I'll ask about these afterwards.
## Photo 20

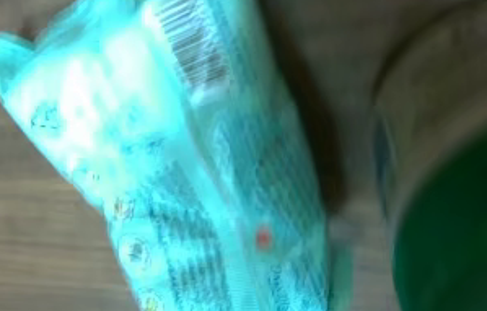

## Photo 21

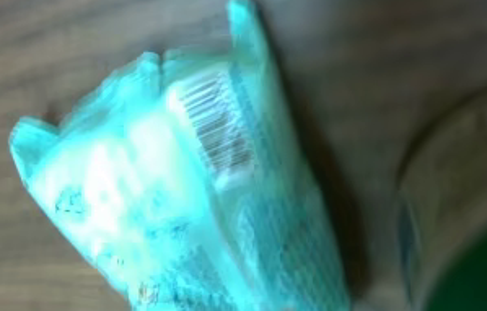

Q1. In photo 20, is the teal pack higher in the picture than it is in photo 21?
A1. yes

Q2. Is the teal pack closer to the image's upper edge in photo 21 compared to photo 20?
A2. no

